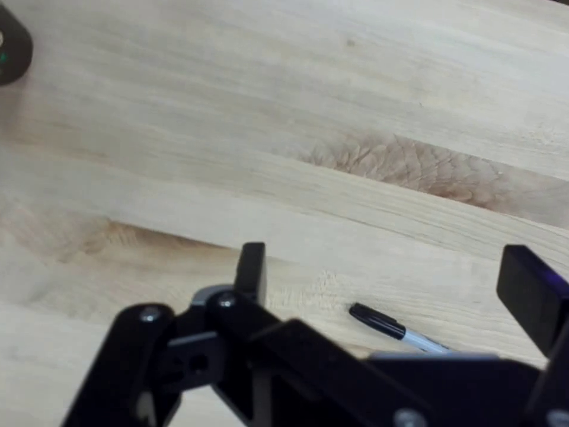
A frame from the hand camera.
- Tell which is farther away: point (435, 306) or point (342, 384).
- Point (435, 306)
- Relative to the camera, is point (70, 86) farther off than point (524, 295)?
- Yes
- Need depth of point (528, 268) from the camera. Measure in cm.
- 13.8 centimetres
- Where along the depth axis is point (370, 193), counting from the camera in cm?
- 36.8 centimetres
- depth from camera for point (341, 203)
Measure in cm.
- 36.7 centimetres
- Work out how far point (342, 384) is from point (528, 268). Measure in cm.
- 9.2 centimetres
